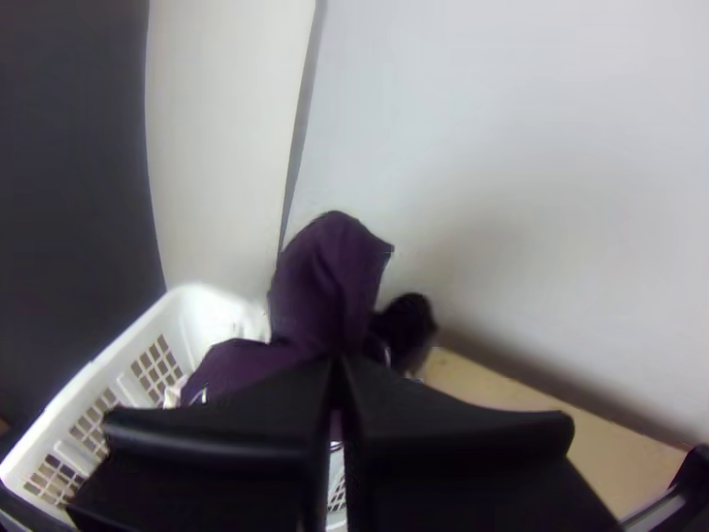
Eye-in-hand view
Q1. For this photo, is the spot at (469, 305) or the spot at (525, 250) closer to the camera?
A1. the spot at (525, 250)

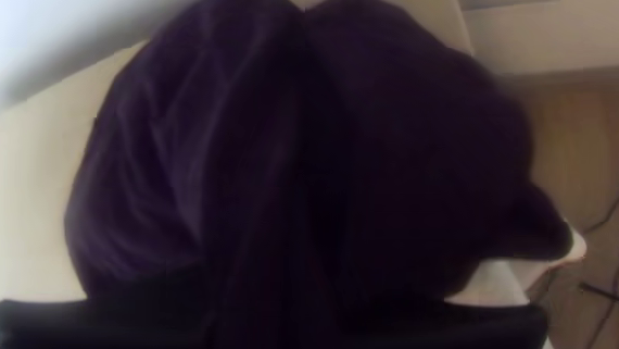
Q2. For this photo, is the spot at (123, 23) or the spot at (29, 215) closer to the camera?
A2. the spot at (29, 215)

